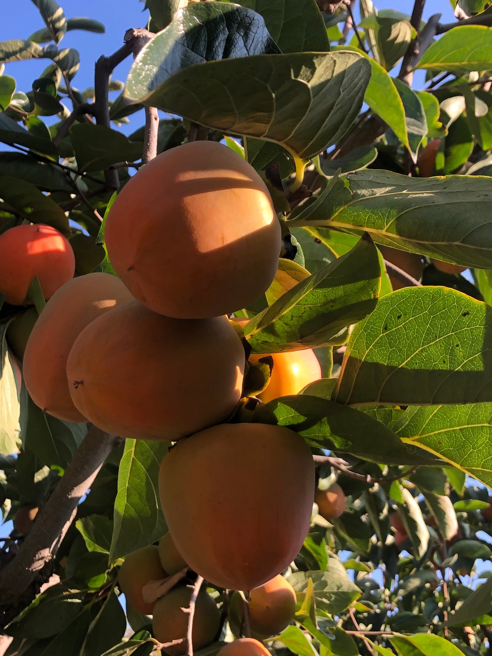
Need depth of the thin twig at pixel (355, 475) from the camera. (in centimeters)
69.9 centimetres
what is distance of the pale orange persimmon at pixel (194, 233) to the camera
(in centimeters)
31.9 centimetres
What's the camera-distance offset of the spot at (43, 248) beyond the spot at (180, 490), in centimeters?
26.2 centimetres
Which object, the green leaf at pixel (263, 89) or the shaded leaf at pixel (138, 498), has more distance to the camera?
The shaded leaf
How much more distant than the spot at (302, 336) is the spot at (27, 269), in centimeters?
23.3 centimetres
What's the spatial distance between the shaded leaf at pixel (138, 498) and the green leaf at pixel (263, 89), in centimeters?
23.6 centimetres
